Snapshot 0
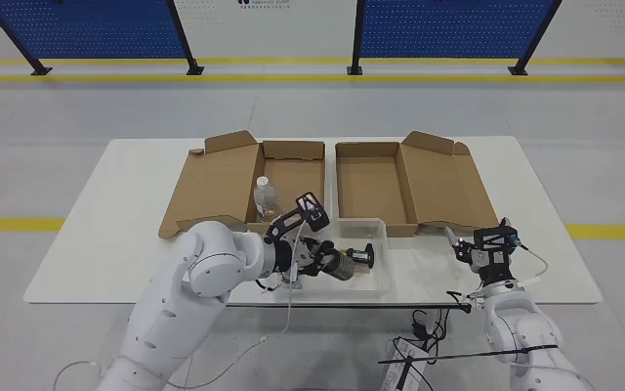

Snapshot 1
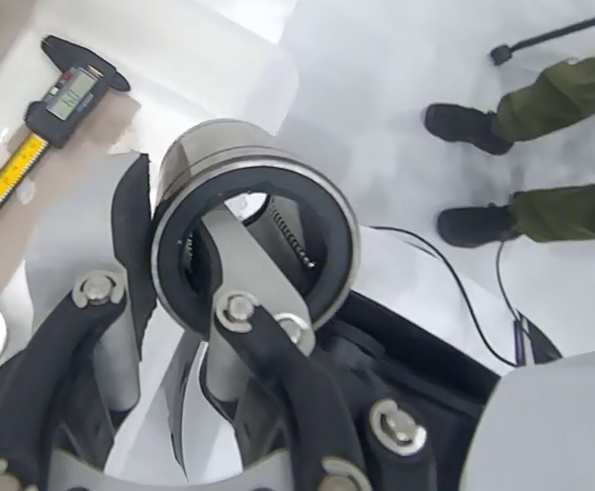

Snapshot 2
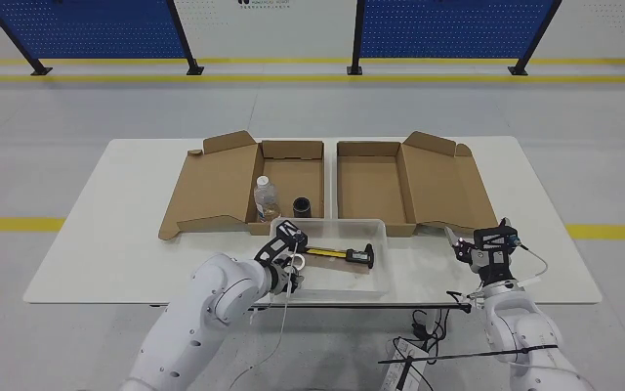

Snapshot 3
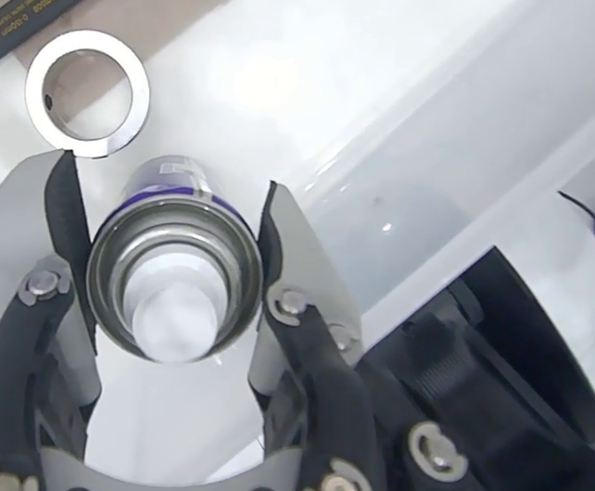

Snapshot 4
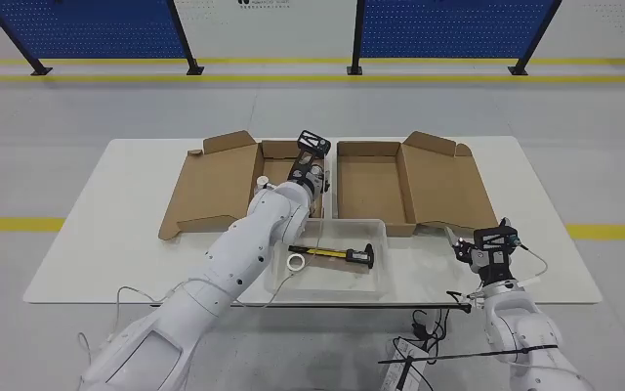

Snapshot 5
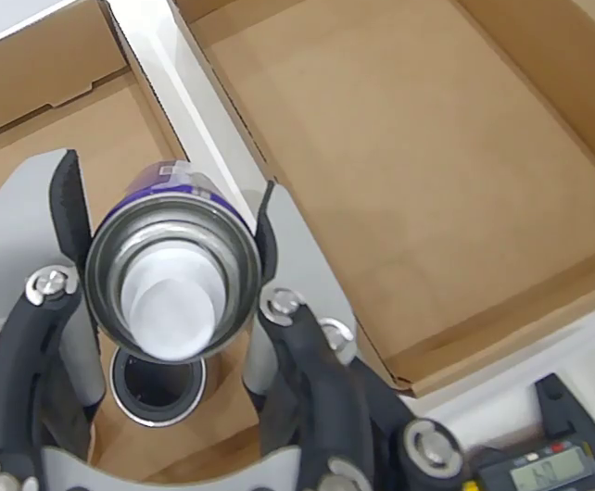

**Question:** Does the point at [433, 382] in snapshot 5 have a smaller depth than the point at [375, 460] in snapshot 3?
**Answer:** no

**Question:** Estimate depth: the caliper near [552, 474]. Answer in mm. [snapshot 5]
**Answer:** about 274 millimeters

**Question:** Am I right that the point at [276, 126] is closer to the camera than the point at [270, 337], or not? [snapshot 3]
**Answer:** no

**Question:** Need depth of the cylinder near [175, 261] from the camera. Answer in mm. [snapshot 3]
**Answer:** about 99 millimeters

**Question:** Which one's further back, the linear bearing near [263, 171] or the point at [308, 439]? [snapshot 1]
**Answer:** the linear bearing near [263, 171]

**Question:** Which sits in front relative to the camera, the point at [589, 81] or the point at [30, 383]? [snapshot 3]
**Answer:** the point at [30, 383]

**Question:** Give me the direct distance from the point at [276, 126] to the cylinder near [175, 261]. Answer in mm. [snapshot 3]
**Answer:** about 113 millimeters

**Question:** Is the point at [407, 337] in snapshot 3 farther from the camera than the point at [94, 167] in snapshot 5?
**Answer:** yes

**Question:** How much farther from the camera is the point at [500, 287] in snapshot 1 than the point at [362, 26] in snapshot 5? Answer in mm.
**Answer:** 1054 millimeters

